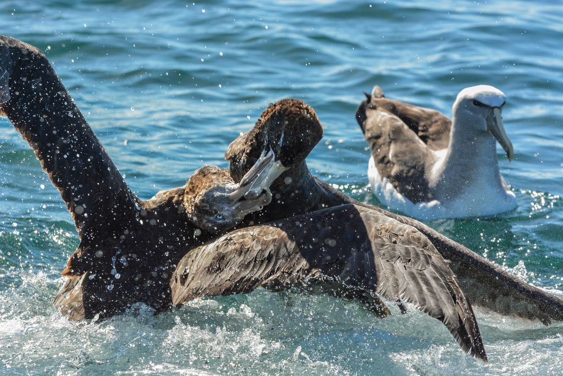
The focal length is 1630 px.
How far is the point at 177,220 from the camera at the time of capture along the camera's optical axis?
462 inches

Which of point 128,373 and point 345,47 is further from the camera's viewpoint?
point 345,47

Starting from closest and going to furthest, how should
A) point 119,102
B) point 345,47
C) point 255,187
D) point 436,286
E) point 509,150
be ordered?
point 436,286
point 255,187
point 509,150
point 119,102
point 345,47

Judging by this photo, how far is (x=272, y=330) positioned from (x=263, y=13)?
17777 millimetres

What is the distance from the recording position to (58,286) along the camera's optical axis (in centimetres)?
1292

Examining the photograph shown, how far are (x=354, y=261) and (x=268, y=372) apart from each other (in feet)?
4.61

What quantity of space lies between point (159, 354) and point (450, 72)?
575 inches

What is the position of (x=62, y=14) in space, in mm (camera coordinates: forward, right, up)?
(26469, -3566, 2810)

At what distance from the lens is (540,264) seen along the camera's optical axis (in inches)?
567

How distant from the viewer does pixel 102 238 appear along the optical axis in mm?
11367

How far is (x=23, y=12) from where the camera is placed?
26406 mm

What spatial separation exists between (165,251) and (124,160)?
7598mm

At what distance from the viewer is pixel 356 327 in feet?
36.6

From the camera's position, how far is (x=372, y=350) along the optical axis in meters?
10.6

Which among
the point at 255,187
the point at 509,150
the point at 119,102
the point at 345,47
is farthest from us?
the point at 345,47

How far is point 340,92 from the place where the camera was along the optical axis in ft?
75.3

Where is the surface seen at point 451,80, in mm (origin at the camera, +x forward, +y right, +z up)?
(24125, 2524, 1585)

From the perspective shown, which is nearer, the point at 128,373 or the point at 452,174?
the point at 128,373

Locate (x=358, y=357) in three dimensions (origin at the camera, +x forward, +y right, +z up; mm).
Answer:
(10477, 495, -1087)

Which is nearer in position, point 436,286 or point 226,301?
point 436,286

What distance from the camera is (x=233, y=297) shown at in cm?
1157

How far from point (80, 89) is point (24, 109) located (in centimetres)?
1089

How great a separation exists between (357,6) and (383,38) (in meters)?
2.19
